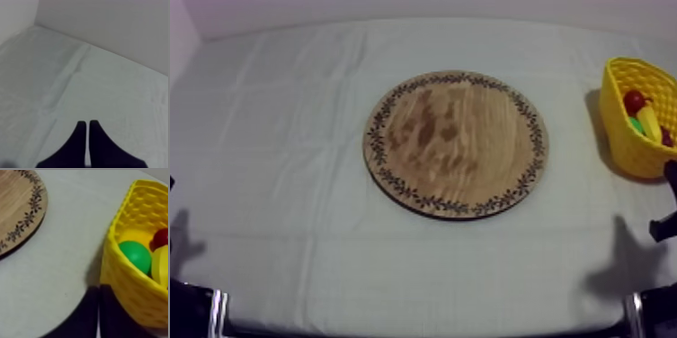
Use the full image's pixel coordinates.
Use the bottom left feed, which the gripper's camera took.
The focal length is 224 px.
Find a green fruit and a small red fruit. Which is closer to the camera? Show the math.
Green fruit: at (136, 255), depth ~ 29.8 cm
Small red fruit: at (165, 236), depth ~ 37.0 cm
Comparison: 29.8 < 37.0
Closer: green fruit
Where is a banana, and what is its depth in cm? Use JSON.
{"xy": [165, 264], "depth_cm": 29.5}
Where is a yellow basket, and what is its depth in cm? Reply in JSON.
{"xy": [155, 302], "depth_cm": 22.3}
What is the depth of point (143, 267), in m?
0.29
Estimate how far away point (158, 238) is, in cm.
37.5
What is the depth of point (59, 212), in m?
0.38
